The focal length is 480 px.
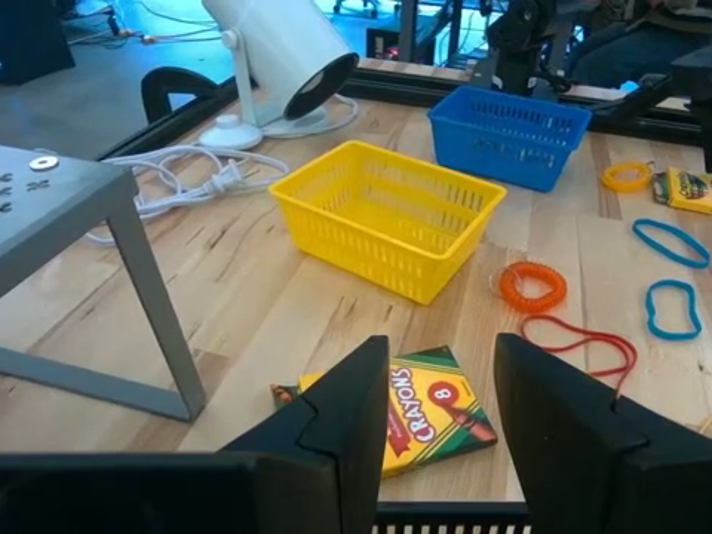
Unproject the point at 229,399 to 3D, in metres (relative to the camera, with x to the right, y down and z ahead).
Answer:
(-0.074, 0.078, 0.291)

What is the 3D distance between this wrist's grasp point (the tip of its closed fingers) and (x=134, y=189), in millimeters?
149

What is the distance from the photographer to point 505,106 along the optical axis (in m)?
0.54

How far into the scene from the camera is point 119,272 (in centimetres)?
38.5

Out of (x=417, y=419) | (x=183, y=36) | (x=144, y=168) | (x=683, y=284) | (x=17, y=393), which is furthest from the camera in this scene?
(x=183, y=36)

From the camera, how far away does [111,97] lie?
2.98 meters

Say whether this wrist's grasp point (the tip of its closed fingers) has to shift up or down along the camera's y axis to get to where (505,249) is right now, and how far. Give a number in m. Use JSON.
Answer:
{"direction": "up", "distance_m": 0.035}

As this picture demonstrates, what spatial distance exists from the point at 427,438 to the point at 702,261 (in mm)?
303

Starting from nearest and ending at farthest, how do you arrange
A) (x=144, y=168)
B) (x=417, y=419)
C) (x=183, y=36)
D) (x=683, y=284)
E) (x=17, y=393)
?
(x=417, y=419) → (x=17, y=393) → (x=683, y=284) → (x=144, y=168) → (x=183, y=36)

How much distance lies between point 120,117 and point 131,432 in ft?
9.40

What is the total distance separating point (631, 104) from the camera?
57.2cm

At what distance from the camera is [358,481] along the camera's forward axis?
2.68 inches

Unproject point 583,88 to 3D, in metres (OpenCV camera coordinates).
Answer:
(0.350, -0.275, 0.706)

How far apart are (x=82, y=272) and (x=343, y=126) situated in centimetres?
34.1

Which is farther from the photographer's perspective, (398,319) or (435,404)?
(398,319)

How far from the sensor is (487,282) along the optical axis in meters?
0.37

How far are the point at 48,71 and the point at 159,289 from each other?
3.82 meters

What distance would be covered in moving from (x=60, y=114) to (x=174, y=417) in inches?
118.87

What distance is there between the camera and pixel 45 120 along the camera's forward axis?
269.2cm

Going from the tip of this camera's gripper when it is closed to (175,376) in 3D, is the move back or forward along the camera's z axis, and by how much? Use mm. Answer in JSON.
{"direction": "forward", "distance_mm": 146}

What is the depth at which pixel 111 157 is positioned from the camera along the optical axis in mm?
497

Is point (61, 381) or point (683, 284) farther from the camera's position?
point (683, 284)

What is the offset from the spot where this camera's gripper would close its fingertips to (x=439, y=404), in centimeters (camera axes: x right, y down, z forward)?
(2.7, 5.8, 16.3)

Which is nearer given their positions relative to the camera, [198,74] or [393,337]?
[393,337]

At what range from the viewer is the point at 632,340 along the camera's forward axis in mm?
318

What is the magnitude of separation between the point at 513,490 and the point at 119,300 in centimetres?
29.3

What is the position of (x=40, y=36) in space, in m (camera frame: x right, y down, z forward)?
(-1.964, -1.448, 3.209)
